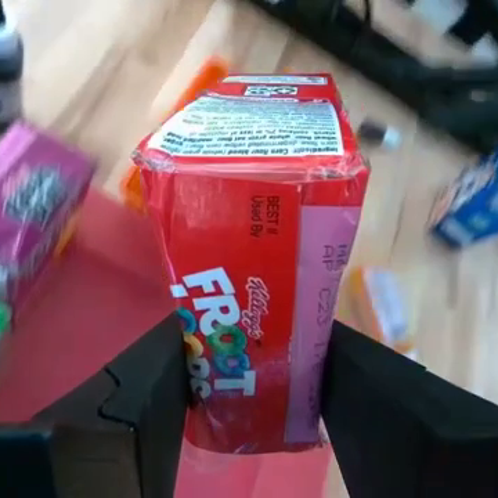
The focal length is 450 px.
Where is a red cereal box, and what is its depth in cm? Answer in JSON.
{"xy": [251, 161], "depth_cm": 7.3}
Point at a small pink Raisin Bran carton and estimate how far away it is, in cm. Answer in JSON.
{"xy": [2, 223], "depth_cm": 18.5}
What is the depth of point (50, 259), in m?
0.248
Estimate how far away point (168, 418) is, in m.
0.077
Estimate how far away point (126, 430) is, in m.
0.056
